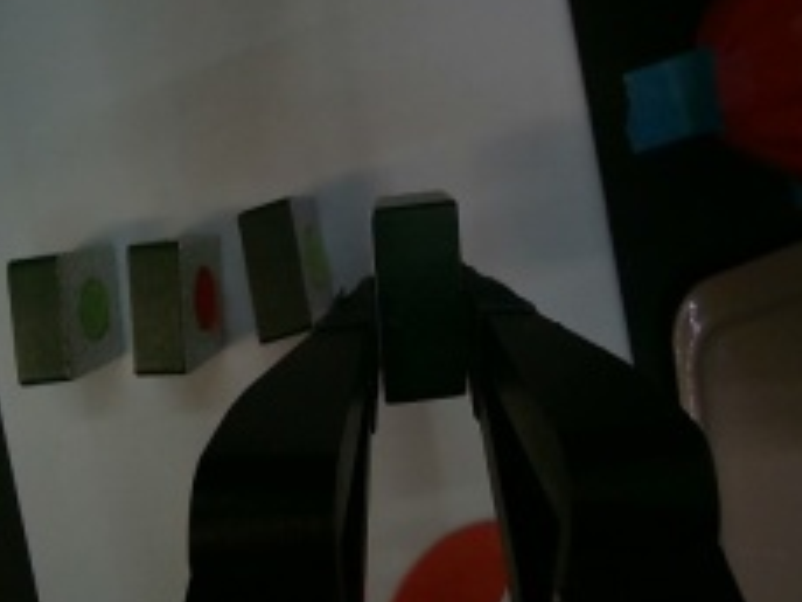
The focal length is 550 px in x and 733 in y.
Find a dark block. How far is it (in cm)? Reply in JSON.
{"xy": [415, 236], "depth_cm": 12.0}
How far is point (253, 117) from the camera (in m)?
0.227
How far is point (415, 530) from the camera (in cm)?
22.4
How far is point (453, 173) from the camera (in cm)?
21.9
